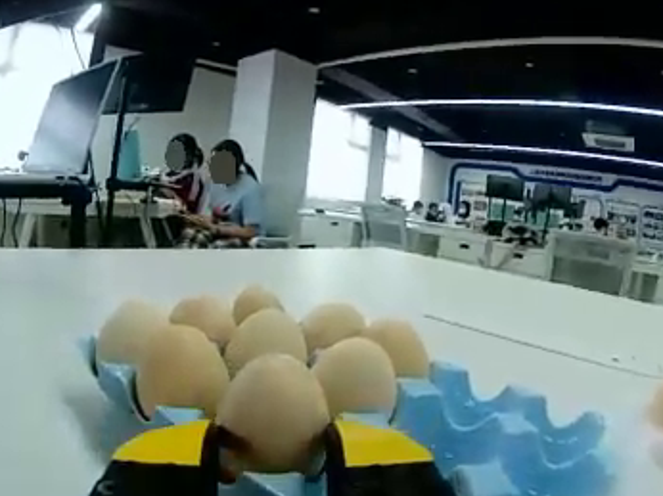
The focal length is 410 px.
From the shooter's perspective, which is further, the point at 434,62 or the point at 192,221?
the point at 434,62

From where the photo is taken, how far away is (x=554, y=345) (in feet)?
1.28

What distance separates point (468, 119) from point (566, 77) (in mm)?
1822

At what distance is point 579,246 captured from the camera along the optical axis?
1.66m

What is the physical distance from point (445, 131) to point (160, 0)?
4.21 metres

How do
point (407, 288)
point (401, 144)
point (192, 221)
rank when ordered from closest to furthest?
point (407, 288) < point (192, 221) < point (401, 144)

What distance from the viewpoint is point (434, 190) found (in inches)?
226.88

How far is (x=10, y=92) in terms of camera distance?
3.13m

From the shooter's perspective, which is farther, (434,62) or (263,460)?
(434,62)

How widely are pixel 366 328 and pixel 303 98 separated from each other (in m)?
4.76

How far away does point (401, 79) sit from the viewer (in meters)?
4.94

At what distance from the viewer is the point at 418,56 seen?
421.1cm

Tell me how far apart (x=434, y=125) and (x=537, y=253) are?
148.44 inches

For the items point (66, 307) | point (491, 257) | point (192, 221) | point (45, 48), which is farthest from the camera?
point (45, 48)

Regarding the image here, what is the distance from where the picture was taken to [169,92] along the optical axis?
1736 millimetres

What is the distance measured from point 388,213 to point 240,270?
2592 millimetres

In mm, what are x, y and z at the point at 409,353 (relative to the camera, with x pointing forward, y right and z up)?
(197, 40, -53)

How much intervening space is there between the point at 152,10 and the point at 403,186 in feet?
13.29

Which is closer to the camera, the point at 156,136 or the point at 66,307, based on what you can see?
the point at 66,307

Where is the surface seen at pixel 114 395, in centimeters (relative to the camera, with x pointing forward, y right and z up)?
(15.5, -9.6, -6.8)

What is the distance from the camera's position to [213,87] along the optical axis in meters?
4.96

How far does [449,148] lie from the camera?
5.73 meters

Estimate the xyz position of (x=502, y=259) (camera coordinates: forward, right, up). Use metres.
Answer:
(2.490, 1.132, -0.080)
